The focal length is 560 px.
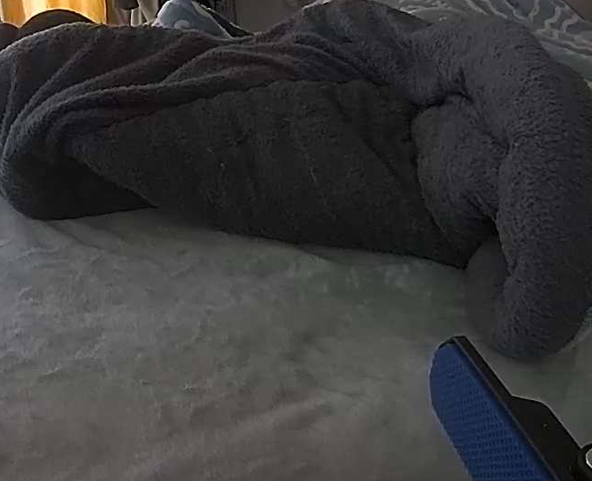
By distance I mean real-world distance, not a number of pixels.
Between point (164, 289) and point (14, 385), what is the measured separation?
16.2 cm

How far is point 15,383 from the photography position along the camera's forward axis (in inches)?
13.11

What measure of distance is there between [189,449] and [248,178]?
288 mm

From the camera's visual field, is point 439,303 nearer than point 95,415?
No

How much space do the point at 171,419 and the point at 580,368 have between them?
28.4 cm

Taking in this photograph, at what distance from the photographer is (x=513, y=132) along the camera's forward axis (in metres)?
0.33

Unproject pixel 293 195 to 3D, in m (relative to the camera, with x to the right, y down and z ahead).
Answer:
(-0.002, -0.042, 0.519)

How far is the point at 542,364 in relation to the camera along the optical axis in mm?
364

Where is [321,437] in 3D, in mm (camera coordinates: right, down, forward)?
(18, 117, 317)

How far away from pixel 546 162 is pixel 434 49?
0.779 ft

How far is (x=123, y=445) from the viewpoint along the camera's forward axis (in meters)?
0.30

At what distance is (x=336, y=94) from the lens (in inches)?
23.30

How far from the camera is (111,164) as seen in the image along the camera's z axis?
0.52 m

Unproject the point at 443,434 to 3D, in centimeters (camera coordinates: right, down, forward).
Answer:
(9.1, 11.7, 31.6)

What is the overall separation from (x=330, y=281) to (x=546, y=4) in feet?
4.66

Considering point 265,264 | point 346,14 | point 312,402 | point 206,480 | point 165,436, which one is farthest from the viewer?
point 346,14

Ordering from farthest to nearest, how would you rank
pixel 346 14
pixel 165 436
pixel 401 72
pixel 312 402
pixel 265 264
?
pixel 346 14, pixel 401 72, pixel 265 264, pixel 312 402, pixel 165 436

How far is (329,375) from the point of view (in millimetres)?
370

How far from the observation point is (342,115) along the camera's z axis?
57.0 cm

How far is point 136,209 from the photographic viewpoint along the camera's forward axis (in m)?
0.61

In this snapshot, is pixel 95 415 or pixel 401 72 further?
pixel 401 72

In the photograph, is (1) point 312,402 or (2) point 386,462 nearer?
(2) point 386,462

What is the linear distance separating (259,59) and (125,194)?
214 mm
